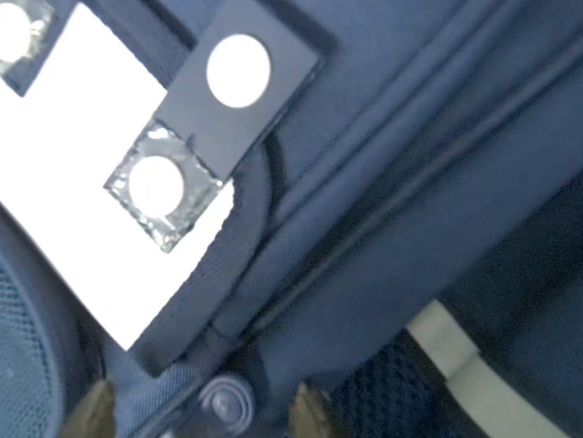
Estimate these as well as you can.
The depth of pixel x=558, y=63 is 7.4 cm.
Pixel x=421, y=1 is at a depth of 7.2 cm.
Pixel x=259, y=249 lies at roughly 8.8 cm from the camera.
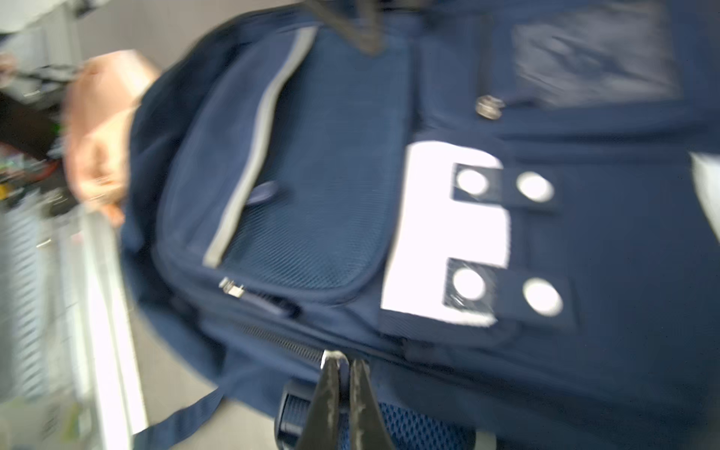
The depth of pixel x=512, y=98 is 16.8 cm.
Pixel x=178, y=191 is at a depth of 18.1 cm.
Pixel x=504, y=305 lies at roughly 13.5 cm from the camera.
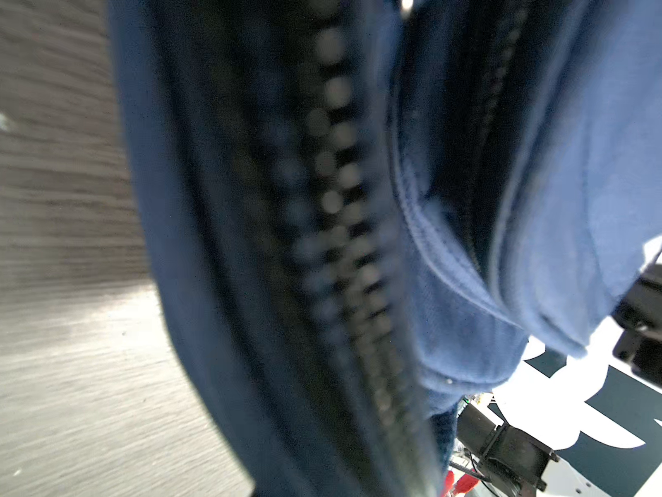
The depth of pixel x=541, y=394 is 71.4 cm.
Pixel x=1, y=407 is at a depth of 7.9 cm.
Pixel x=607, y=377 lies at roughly 63.5 cm from the camera.
